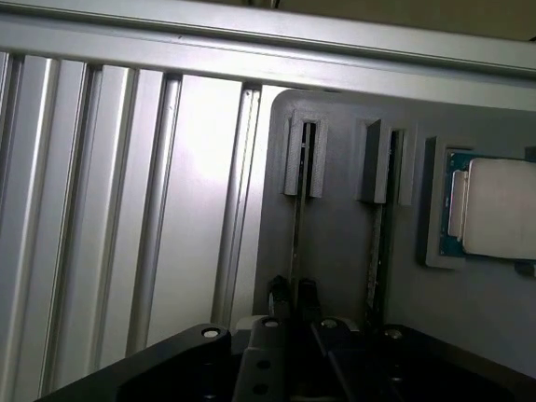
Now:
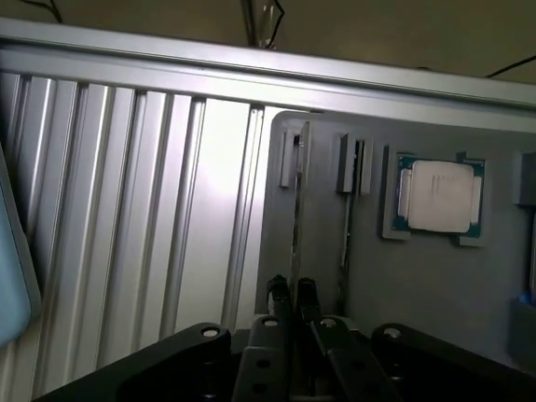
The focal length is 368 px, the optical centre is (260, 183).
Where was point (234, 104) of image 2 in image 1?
[221, 83]
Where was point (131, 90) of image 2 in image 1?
[83, 64]
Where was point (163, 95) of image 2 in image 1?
[125, 70]
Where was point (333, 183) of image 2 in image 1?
[355, 188]
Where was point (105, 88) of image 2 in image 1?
[48, 60]
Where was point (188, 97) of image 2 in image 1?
[159, 73]
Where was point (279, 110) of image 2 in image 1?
[281, 90]
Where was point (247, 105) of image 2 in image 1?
[238, 84]
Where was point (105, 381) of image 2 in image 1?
on the gripper
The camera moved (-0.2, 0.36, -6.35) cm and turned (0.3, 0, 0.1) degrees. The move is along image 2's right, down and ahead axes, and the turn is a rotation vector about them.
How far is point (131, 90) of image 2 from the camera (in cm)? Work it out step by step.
In image 1: (83, 64)
Lens distortion: small
Without the rotation = (83, 64) rotated by (-0.3, 0, -0.1) degrees = (83, 66)
Disparity in x = 83 - 131 = -48 px
Pixels from centre = 83 - 260 = -177 px
Depth = (focal length * move right - pixels from centre * move ahead) / disparity = (368 * (-0.2) - (-177) * (-6.35)) / (-48) = (-73.6 - 1123.95) / (-48) = -1197.55 / (-48) = 24.9 cm
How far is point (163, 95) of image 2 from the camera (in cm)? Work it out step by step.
In image 1: (125, 70)
Lens distortion: small
Without the rotation = (125, 70) rotated by (-0.3, 0, -0.1) degrees = (125, 72)
Disparity in x = 125 - 163 = -38 px
Pixels from centre = 125 - 260 = -135 px
Depth = (focal length * move right - pixels from centre * move ahead) / disparity = (368 * (-0.2) - (-135) * (-6.35)) / (-38) = (-73.6 - 857.25) / (-38) = -930.85 / (-38) = 24.5 cm
